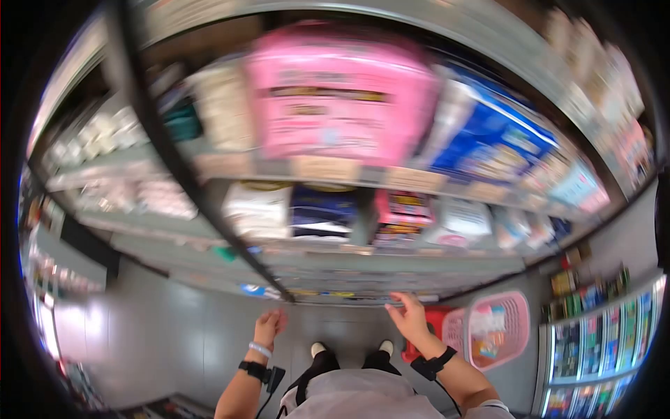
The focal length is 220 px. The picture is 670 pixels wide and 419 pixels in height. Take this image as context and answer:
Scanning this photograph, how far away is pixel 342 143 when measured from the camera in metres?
0.17

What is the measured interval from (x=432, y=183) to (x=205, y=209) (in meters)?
0.30

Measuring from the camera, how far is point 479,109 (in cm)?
11.5

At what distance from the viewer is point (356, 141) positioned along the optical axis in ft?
0.54

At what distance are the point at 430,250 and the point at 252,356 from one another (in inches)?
16.83

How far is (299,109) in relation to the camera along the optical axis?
0.13m

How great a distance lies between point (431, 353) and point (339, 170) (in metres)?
0.40

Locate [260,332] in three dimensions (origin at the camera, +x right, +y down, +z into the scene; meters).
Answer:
(-0.196, 0.257, 0.409)

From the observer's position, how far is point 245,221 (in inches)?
11.81

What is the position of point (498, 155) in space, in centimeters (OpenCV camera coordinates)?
(13.2, -5.5, 14.6)

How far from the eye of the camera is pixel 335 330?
147.7cm

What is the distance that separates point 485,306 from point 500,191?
873 mm

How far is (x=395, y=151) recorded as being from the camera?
0.571 feet

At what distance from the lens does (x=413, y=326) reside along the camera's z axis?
0.39 meters

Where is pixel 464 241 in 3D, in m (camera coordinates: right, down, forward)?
(0.218, 0.041, 0.353)

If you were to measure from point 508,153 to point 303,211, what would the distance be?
25.2 cm

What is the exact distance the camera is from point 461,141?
5.77 inches
